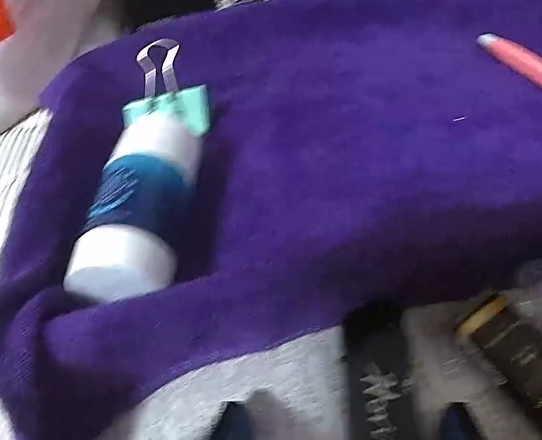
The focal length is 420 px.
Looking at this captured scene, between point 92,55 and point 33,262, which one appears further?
point 92,55

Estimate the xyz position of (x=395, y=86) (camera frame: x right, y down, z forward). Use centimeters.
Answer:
(6.5, -7.6, 21.5)

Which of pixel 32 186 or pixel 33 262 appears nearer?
pixel 33 262

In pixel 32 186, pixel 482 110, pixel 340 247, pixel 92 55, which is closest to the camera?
pixel 340 247

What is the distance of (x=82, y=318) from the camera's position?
0.353 ft

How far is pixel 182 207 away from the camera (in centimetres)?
15.1

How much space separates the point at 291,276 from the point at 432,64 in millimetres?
187

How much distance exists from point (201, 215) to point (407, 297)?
90 mm

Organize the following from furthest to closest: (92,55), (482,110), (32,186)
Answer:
(92,55) > (482,110) > (32,186)

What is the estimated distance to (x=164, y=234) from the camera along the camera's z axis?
136 millimetres

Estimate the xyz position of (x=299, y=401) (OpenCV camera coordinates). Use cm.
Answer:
(0.8, 5.6, 11.9)

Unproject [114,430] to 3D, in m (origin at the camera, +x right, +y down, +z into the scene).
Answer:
(-0.056, 0.068, 0.121)

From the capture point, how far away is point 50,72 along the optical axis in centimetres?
26.9

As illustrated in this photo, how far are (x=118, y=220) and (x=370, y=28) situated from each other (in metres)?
0.21

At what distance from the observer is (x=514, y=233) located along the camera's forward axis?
0.11m

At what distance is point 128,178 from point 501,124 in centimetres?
17.5

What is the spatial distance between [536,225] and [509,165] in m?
0.07

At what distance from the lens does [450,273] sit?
0.12 m

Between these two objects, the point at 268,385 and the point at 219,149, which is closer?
the point at 268,385

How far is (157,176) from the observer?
0.14 meters

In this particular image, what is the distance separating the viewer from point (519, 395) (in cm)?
10.0

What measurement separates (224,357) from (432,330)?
2.75 inches

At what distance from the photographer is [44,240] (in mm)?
139
